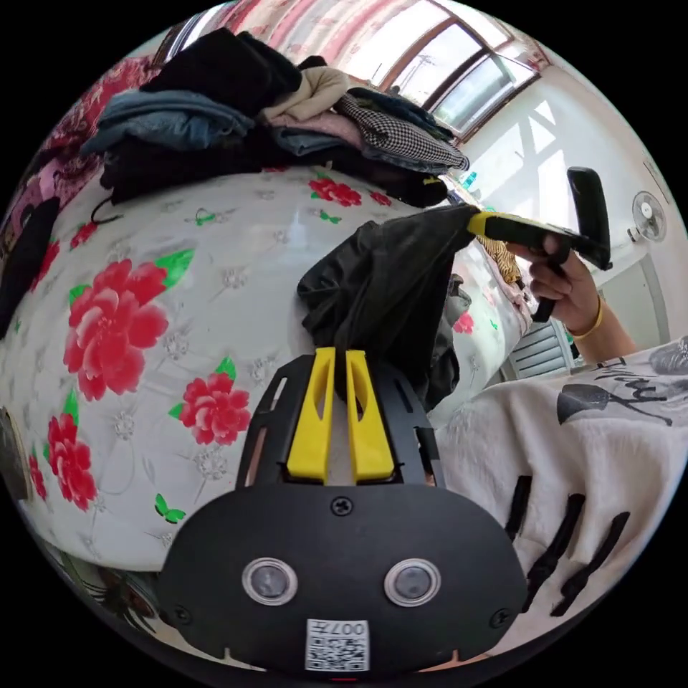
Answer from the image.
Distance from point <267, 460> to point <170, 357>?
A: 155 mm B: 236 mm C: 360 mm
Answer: B
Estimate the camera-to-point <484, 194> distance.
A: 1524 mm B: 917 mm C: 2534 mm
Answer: A
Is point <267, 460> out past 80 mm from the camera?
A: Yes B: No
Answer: B
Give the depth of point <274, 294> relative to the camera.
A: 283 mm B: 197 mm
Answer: A
